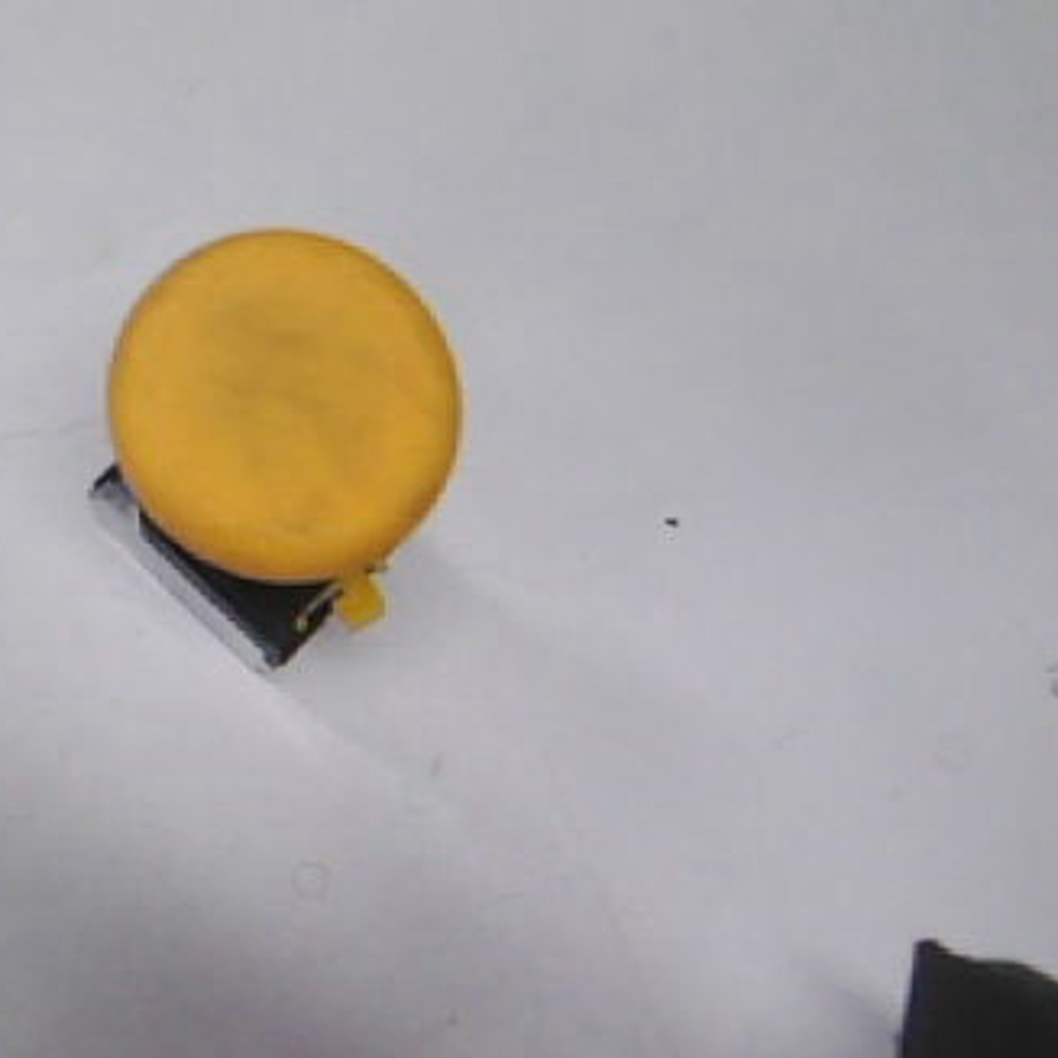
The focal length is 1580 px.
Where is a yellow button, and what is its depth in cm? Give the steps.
Pixel: (286, 389)
Edge pixels: (286, 231), (286, 580)
Size in pixels = 580 - 231 = 349 px
Real size ≈ 3.9 cm
Distance = focal length · real size / size in pixels = 1580 · 3.9 / 349 = 17.7 cm
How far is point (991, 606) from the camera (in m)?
0.257
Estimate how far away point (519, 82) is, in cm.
25.7
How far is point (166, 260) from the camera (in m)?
0.246
